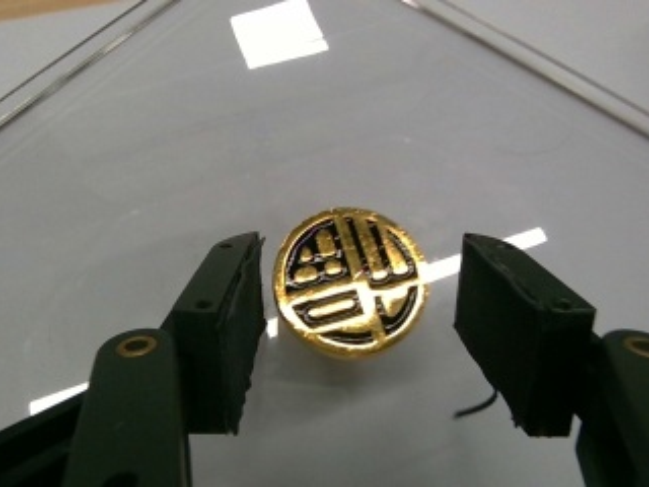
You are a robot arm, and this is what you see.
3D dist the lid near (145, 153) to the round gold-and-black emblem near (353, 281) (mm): 92
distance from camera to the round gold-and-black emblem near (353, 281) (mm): 93
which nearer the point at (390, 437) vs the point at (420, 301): point at (420, 301)
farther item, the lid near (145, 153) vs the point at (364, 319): lid near (145, 153)
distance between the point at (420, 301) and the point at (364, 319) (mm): 13
